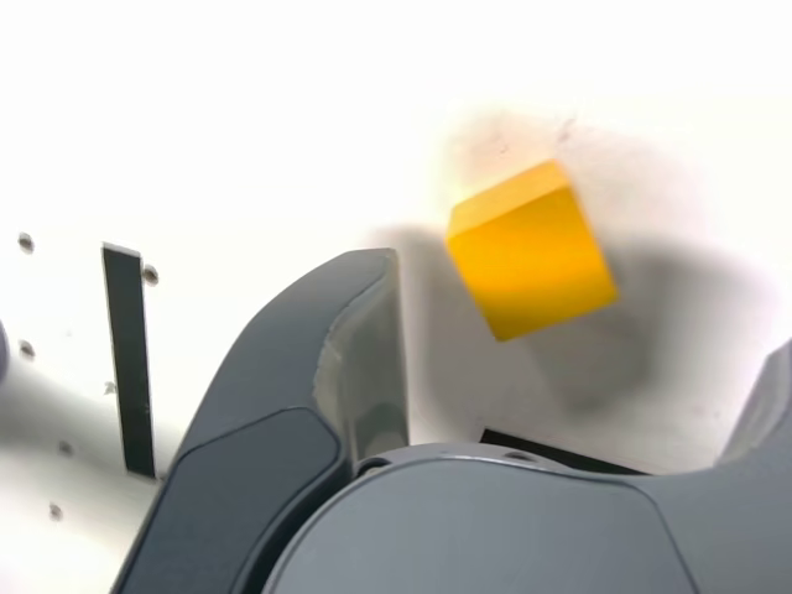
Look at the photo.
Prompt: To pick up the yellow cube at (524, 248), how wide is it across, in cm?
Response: Approx. 3.9 centimeters

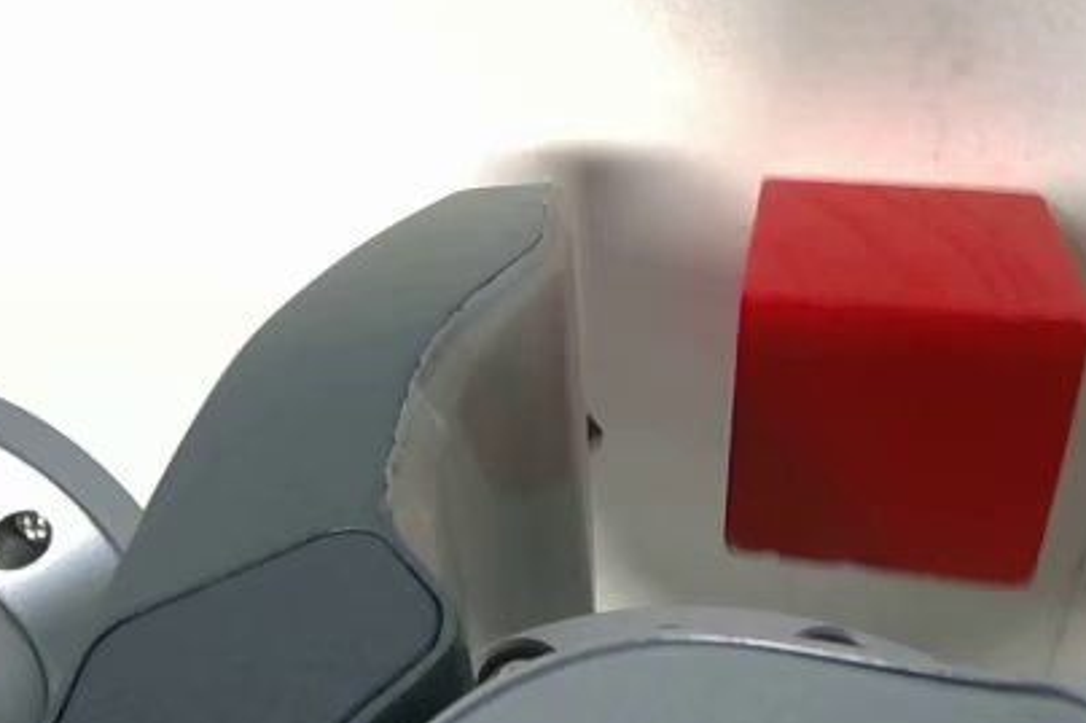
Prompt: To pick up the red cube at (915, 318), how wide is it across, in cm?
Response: Approx. 3.8 centimeters

